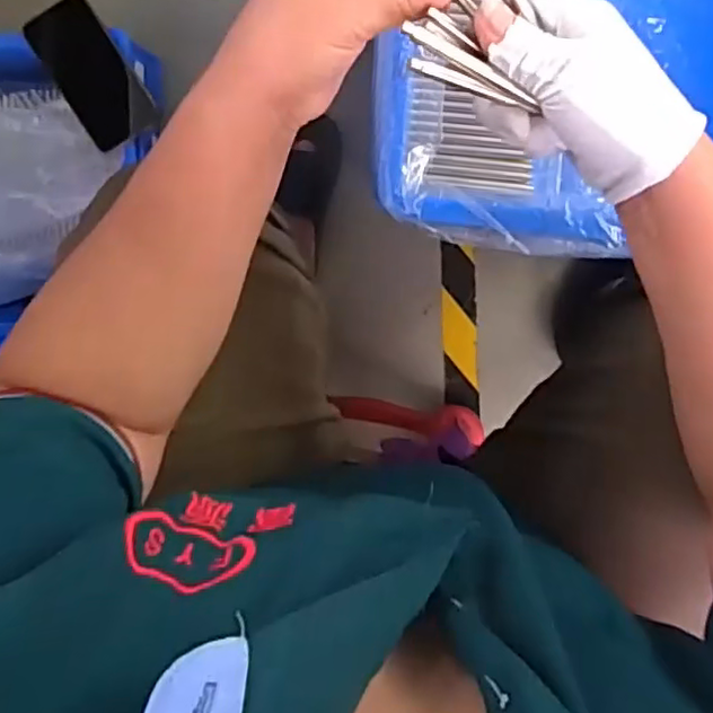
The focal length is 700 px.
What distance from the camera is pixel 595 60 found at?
28.6 cm

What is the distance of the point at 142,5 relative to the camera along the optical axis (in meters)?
0.872

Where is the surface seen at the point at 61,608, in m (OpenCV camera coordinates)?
(-0.087, 0.071, 0.242)

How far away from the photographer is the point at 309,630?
224mm

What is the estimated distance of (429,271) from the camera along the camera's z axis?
867mm

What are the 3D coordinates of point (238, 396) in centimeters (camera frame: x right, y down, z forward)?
(-7.1, 1.8, 46.2)

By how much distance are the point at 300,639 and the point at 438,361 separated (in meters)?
0.682

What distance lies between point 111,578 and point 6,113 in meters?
0.648

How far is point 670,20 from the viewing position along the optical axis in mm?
502

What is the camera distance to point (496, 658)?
24.0 centimetres

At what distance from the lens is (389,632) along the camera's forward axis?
0.250 meters

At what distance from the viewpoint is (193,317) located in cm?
37.1

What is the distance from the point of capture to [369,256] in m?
0.869

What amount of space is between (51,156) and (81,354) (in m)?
0.484

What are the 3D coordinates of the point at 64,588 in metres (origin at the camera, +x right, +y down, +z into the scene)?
(-0.089, 0.067, 0.248)

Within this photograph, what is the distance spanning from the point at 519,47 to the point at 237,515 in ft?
0.759
